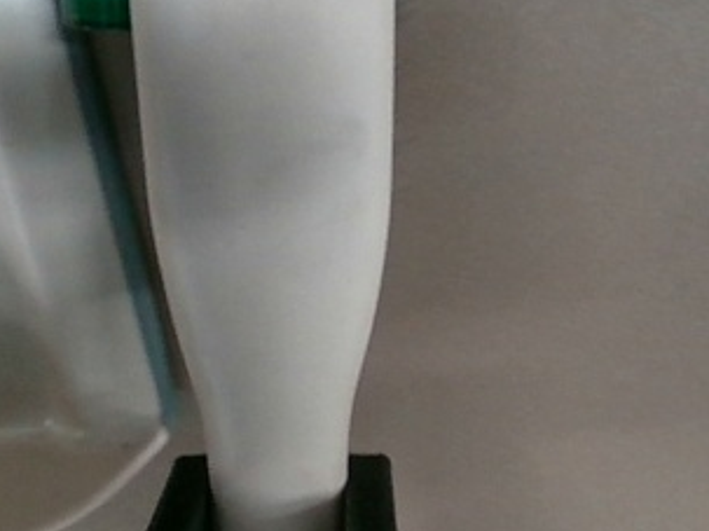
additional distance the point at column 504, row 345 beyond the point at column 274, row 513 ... 0.057 meters
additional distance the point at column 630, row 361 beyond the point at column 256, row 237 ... 0.067 meters
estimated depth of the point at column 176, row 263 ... 0.139 meters
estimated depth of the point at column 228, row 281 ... 0.135 meters
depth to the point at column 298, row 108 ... 0.126 meters
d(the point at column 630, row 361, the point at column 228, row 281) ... 0.103 meters
